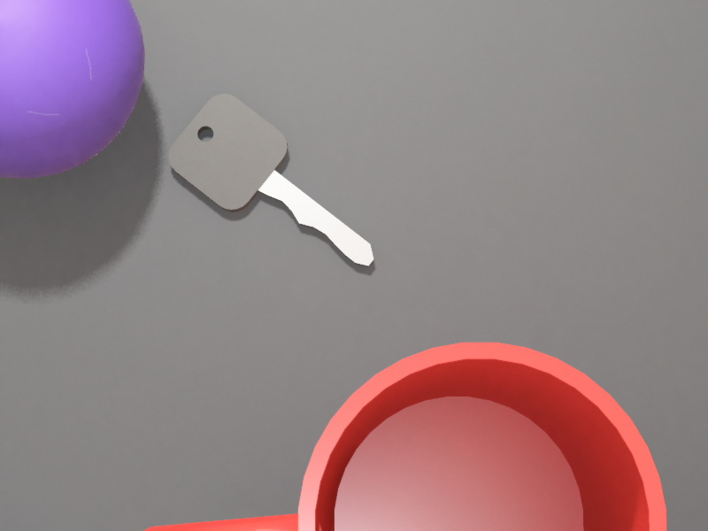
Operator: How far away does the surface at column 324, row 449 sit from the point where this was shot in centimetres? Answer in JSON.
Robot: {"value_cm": 28.5}
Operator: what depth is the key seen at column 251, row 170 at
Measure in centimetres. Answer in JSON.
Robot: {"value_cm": 39.4}
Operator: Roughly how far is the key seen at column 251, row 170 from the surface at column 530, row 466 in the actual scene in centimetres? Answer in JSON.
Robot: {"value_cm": 9.9}
